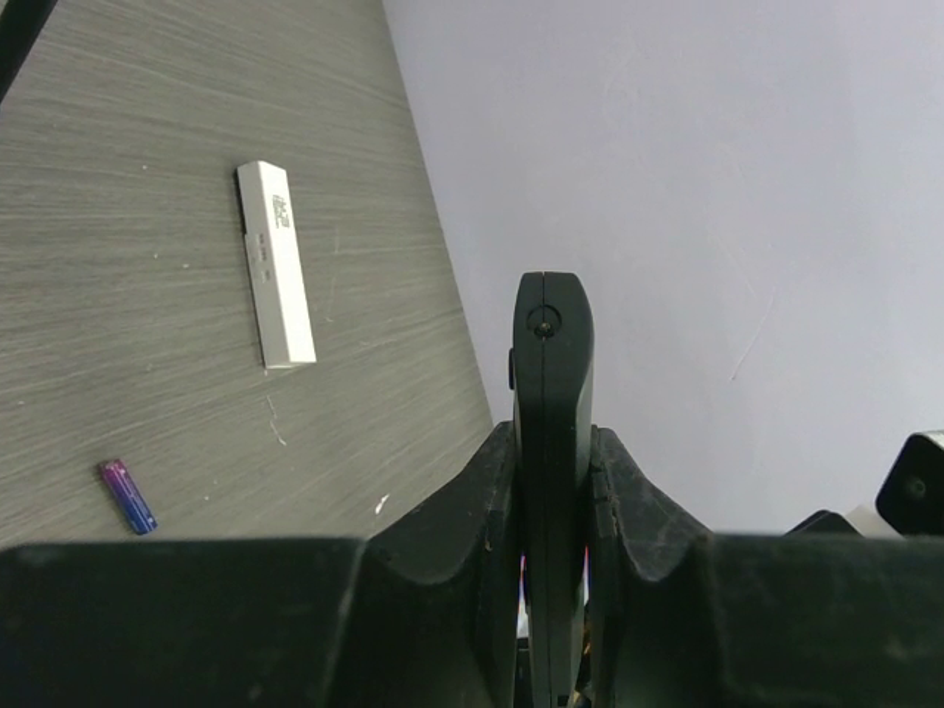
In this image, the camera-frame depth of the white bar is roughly 0.46 m.
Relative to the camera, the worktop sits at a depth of 0.34 m.
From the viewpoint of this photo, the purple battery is 0.34 m away.
